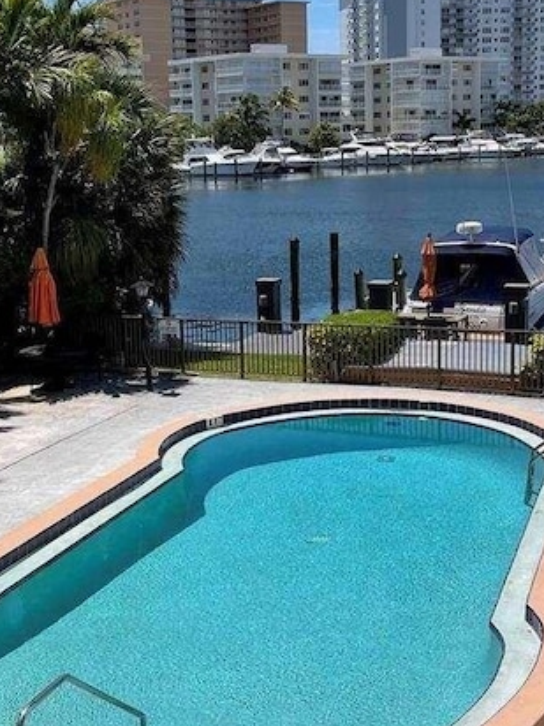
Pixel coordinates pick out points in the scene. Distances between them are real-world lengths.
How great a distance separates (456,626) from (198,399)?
8493mm

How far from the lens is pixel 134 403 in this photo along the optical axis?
18070 millimetres

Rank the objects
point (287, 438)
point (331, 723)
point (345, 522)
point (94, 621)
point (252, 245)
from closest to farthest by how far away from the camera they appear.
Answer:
point (331, 723) → point (94, 621) → point (345, 522) → point (287, 438) → point (252, 245)

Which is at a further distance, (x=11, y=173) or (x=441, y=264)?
(x=441, y=264)

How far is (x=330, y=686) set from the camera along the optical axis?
9.30 metres

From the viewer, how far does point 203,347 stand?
21794mm

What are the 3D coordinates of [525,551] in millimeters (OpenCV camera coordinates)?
(2652, 1968, 11411)

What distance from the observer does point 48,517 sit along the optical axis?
480 inches

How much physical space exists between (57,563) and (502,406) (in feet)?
25.9

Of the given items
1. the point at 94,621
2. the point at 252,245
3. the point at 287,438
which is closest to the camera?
the point at 94,621

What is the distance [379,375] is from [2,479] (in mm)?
7182

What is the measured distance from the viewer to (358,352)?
1881cm

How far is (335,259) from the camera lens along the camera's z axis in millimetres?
31760

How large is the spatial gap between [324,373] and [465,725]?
11.3m

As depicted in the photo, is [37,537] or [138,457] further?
[138,457]

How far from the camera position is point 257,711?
8.91 m

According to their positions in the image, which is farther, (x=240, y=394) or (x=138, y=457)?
(x=240, y=394)

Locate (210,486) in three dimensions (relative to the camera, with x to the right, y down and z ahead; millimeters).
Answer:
(-839, 1670, 14723)

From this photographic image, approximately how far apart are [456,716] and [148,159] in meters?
15.0

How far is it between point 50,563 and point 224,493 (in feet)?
11.7

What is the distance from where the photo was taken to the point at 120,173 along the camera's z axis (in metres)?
21.1

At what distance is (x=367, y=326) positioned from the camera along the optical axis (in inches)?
747

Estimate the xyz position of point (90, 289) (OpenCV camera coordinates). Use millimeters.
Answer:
(-3407, -1392, 20223)
